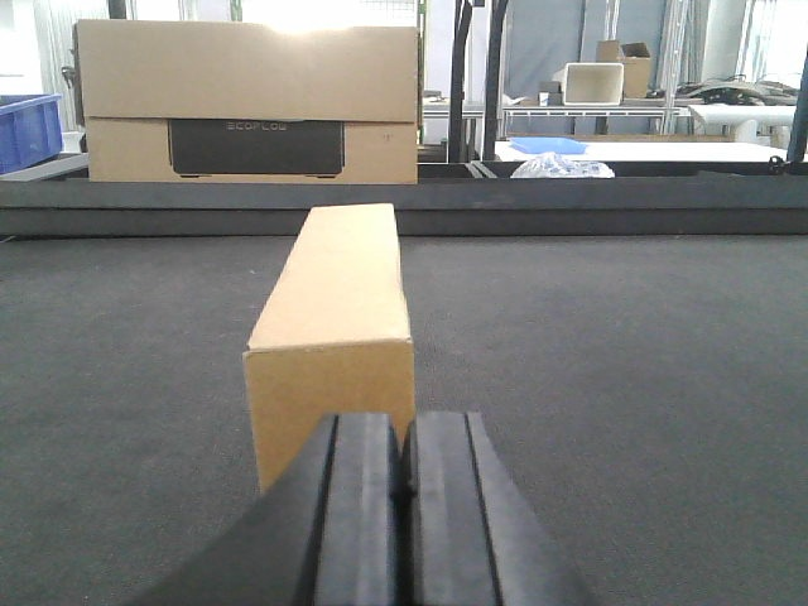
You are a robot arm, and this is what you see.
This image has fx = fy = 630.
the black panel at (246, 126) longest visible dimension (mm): 244
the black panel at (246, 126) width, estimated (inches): 3.0
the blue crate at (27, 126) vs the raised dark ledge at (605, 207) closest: raised dark ledge
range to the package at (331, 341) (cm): 19.5
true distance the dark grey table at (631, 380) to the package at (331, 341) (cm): 38.2
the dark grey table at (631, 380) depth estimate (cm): 50.6
